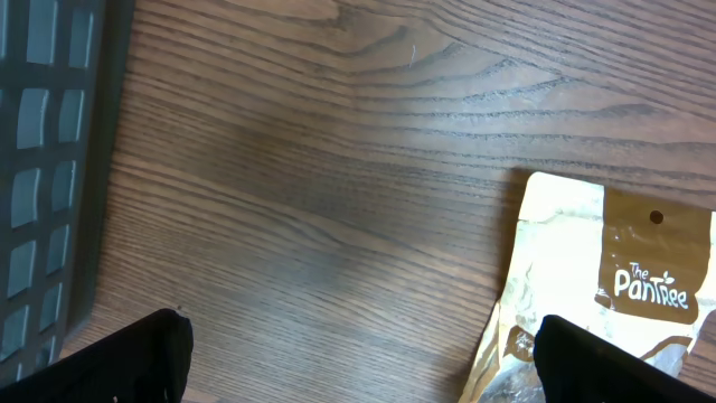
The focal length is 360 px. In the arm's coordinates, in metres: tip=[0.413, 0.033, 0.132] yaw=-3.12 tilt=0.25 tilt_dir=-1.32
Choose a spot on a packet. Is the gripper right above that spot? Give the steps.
Packet: at (612, 264)
Spot straight below the gripper: (371, 209)
Offset right in the image ≈ 0.129 m
Offset up in the image ≈ -0.019 m
Image right, in the arm's axes = (cos(yaw), sin(yaw)) = (cos(-3.12), sin(-3.12)) = (-1.000, -0.022)
Image up, in the arm's axes = (-sin(yaw), cos(yaw)) = (0.022, -1.000)
Move = offset right × image right + offset up × image up = 0.129 × (-1.000, -0.022) + (-0.019) × (0.022, -1.000) = (-0.129, 0.016) m
Goal = tip + move = (0.413, 0.033) + (-0.129, 0.016) = (0.284, 0.049) m
Length of the move = √((-0.129)² + 0.016²) = 0.130 m
Lined up (within 0.02 m)? 0.130 ≥ 0.02, so no
